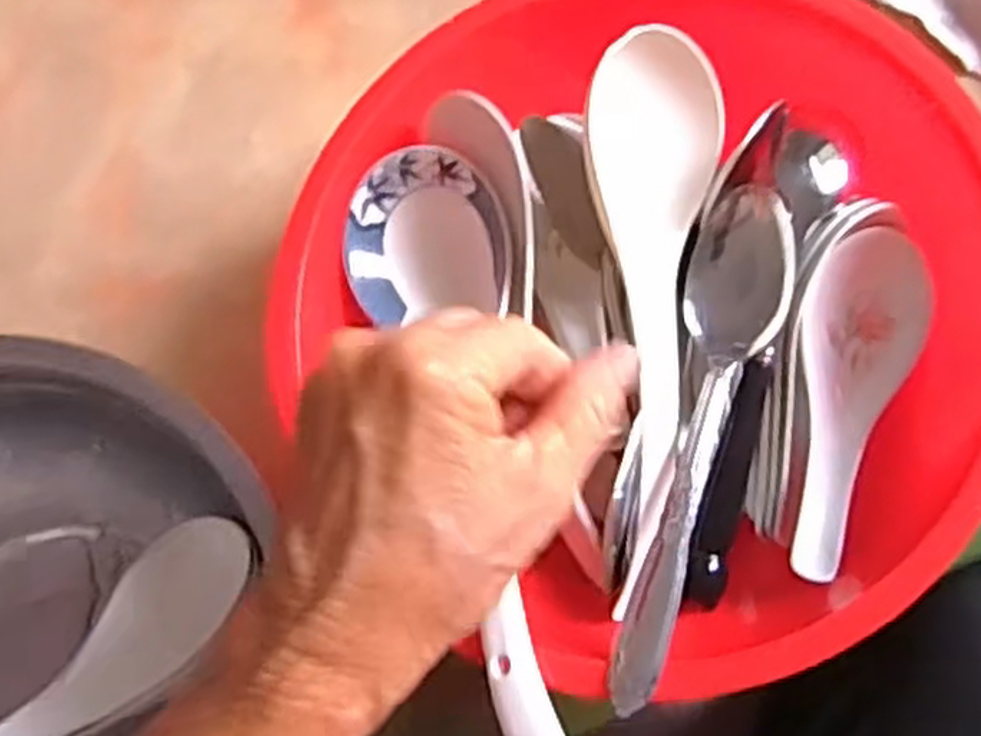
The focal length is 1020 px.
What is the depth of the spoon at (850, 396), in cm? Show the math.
Opposite edges: (911, 239), (789, 561)
Actual size across the line of sight ~ 12.2 cm
Apparent size = sqrt((911 - 789)**2 + (561 - 239)**2) = 344 px
Depth = focal length * actual size / apparent size = 1020 * 12.2 / 344 = 36.2 cm
